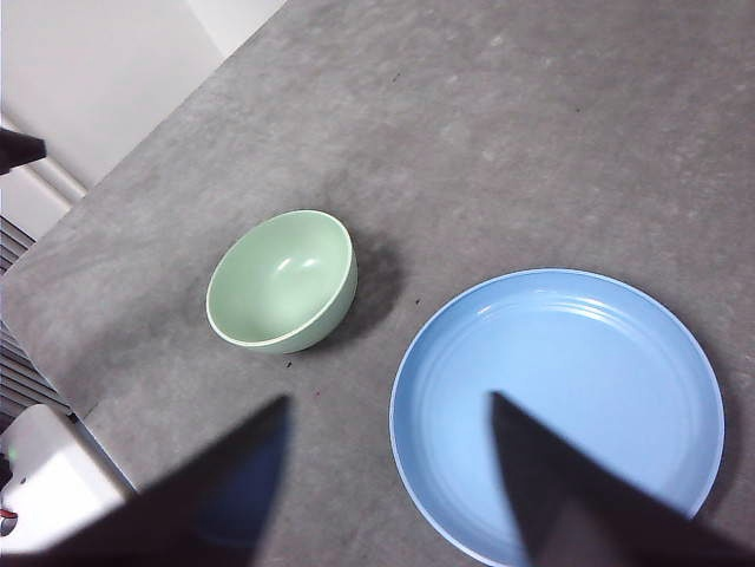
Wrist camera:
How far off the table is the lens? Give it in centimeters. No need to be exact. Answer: 35 cm
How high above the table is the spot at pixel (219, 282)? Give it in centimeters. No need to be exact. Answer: 4 cm
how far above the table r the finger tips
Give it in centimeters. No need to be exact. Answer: 24 cm
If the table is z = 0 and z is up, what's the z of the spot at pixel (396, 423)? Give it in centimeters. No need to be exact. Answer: 2 cm
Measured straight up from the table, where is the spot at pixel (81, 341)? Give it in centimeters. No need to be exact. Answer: 0 cm
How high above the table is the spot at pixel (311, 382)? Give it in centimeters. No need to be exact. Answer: 0 cm
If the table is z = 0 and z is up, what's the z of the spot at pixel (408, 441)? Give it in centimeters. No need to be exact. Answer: 2 cm
